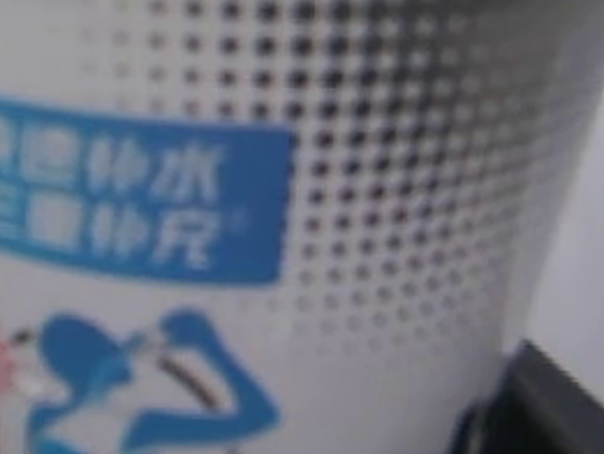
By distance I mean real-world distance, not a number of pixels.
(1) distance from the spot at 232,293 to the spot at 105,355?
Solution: 1.0 cm.
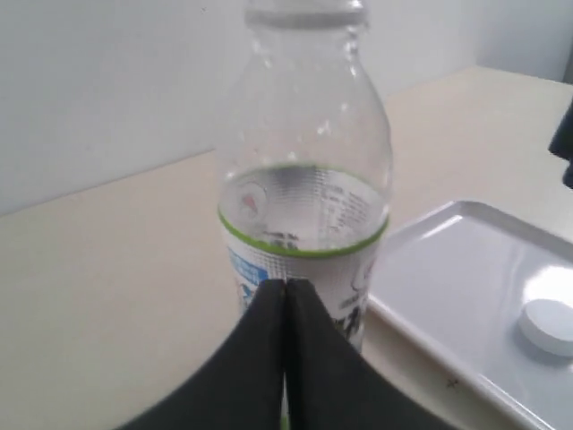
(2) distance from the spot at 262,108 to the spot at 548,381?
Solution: 43.9 cm.
